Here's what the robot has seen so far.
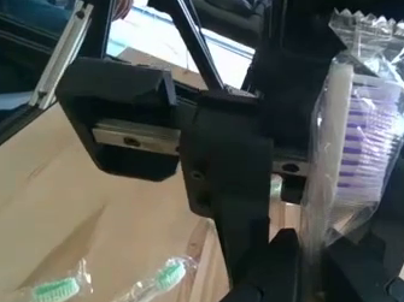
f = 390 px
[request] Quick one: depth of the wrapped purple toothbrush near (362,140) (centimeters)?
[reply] 9.6 cm
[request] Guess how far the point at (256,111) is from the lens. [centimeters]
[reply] 13.7 cm
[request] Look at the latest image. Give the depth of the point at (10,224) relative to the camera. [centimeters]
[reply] 35.7 cm
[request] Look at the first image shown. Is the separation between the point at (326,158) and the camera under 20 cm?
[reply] yes
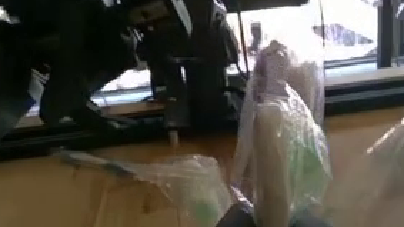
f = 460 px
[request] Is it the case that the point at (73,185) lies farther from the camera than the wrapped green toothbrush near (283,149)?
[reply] yes
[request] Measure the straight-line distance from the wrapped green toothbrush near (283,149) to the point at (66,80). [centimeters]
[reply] 21.0 cm
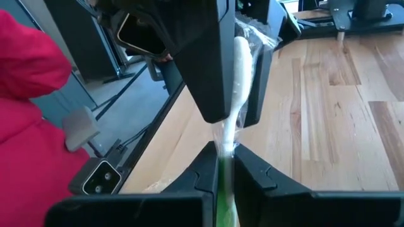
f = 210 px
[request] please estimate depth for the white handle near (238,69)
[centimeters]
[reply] 9.2 cm
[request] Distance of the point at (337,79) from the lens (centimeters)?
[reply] 33.6 cm
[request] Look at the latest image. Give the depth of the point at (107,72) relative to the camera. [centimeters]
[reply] 245.2 cm
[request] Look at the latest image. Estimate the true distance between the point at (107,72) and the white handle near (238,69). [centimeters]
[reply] 269.1 cm
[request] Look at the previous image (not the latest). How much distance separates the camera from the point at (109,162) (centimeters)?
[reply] 55.7 cm
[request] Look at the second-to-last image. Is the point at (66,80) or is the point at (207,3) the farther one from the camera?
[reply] the point at (207,3)
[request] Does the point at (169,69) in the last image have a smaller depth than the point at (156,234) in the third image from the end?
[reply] no
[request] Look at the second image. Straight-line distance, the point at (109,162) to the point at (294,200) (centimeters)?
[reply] 48.3 cm
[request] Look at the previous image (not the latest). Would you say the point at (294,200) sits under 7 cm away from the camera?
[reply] no
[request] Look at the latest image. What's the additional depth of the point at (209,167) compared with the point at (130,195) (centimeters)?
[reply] 3.8 cm
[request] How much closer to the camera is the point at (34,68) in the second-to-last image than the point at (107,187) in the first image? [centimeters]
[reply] 8.9 cm
